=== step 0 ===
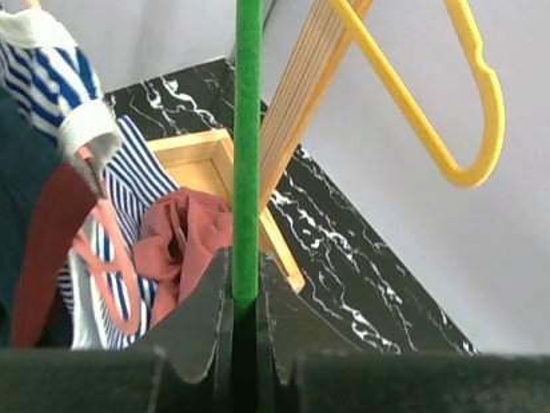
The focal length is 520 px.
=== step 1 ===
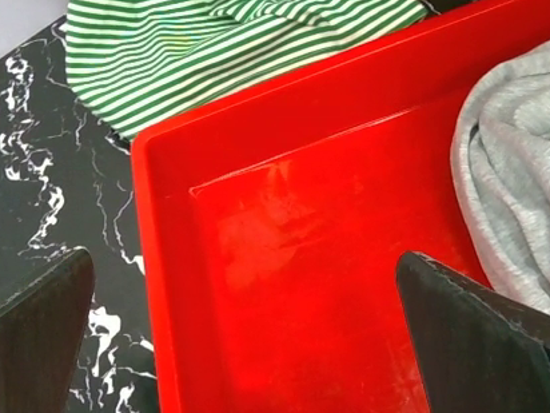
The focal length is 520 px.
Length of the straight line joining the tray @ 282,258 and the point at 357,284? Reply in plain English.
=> They're about 0.062 meters apart.
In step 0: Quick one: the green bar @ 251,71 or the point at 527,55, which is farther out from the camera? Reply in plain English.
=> I'd go with the point at 527,55.
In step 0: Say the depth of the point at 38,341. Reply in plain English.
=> The point at 38,341 sits about 0.306 meters away.
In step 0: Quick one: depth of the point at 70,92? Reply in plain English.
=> Somewhere near 0.180 meters.
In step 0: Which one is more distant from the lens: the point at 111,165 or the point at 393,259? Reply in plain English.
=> The point at 393,259 sits farther back.
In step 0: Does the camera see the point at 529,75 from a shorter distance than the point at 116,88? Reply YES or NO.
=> YES.
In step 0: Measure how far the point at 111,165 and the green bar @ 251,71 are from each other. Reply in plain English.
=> Approximately 0.522 meters.
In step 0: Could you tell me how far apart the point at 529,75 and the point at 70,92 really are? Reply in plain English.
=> Close to 0.515 meters.
